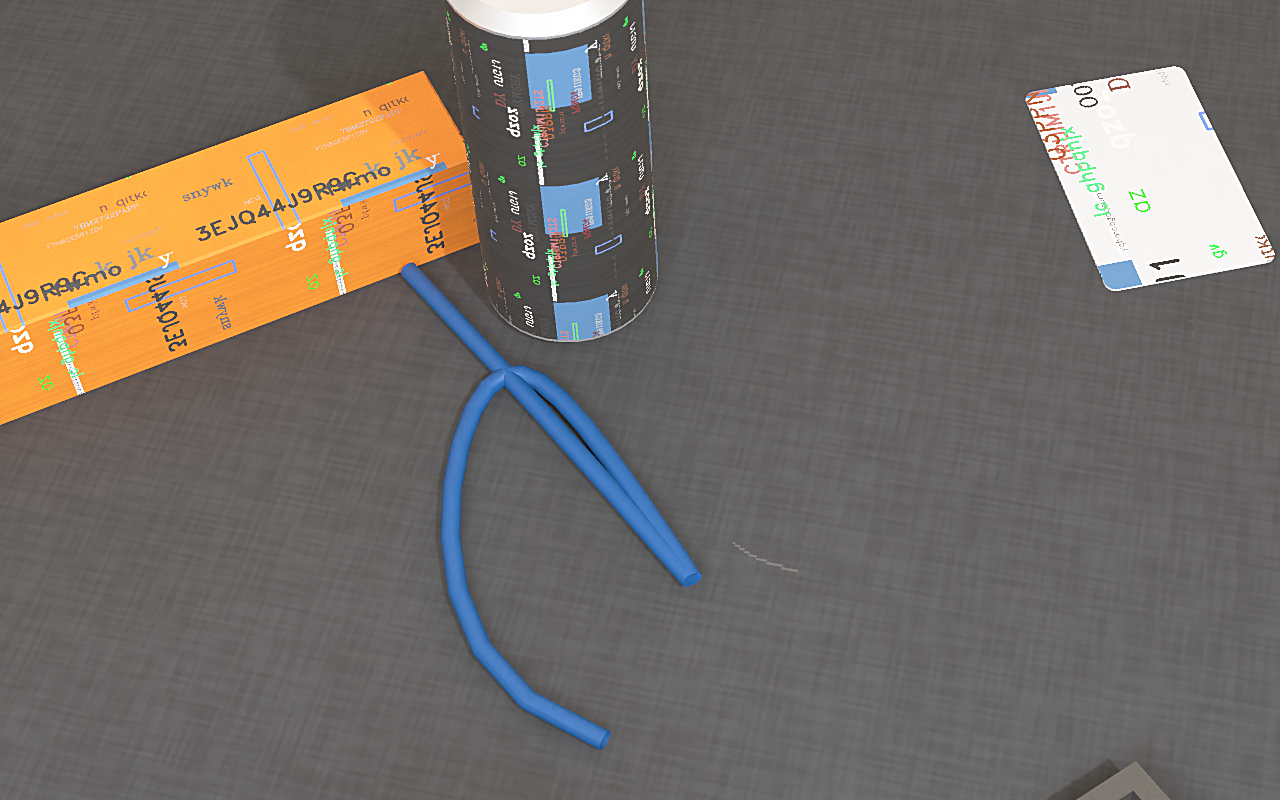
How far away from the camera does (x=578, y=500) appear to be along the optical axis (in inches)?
25.16

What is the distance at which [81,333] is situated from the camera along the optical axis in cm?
65.0

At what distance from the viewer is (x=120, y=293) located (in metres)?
0.65

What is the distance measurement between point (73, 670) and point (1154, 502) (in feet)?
1.00

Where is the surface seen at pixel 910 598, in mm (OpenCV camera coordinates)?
(75, 55, 615)

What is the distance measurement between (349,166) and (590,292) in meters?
0.08

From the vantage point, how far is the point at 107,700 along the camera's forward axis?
1.989ft

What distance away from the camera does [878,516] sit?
2.072 ft

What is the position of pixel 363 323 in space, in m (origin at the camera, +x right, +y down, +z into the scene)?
(-0.085, -0.023, 0.682)

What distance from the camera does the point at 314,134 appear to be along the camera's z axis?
26.64 inches

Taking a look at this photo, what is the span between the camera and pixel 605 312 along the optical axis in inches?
26.03

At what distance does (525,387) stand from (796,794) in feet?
0.49

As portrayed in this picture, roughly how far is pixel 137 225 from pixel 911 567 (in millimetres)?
248

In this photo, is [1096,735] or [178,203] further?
[178,203]

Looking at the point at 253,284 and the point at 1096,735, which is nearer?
the point at 1096,735

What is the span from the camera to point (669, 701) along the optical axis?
1.965 feet

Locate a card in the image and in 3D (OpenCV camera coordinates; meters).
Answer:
[1147, 179], at (0.160, -0.070, 0.702)

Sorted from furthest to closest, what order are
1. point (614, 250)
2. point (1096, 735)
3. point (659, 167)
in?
point (659, 167) → point (614, 250) → point (1096, 735)
